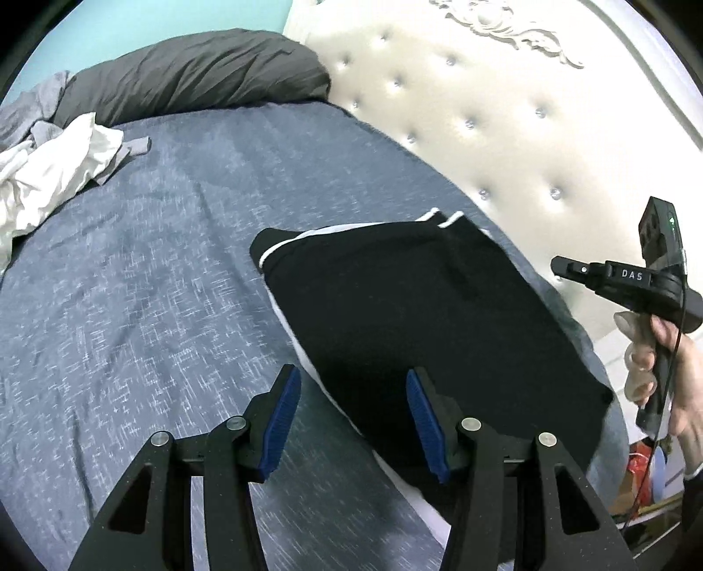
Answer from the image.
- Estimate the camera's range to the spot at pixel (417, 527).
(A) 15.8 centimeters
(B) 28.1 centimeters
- A
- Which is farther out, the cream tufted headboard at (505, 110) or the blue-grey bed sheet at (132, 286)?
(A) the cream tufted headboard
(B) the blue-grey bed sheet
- A
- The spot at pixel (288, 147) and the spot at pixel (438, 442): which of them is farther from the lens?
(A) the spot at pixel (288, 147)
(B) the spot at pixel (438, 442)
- A
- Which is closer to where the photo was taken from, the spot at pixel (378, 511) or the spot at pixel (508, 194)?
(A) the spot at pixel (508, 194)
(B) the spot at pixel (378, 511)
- B
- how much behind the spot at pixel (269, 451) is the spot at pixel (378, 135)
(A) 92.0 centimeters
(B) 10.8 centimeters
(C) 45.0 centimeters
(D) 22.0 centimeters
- C
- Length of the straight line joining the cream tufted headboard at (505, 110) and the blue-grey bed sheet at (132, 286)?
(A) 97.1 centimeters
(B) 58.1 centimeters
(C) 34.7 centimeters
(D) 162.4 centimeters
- B
